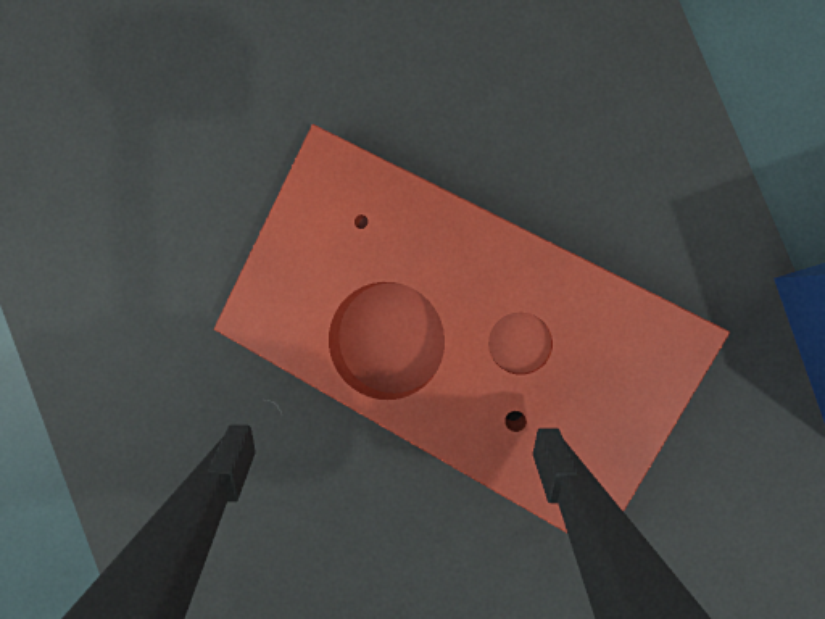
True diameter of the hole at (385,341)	1.6 inches
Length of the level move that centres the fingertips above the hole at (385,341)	1.1 inches
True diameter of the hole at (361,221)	0.2 inches
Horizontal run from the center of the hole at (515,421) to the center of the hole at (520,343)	1.0 inches
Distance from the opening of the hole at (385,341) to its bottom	0.5 inches
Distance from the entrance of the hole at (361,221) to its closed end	0.2 inches
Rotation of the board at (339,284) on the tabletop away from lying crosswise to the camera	28°
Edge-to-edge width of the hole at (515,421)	0.3 inches
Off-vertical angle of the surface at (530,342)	90°
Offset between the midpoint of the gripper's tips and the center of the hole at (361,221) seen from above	2.7 inches
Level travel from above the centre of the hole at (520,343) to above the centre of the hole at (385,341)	1.8 inches
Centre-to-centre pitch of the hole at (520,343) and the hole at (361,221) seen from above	2.6 inches
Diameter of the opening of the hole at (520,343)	0.8 inches
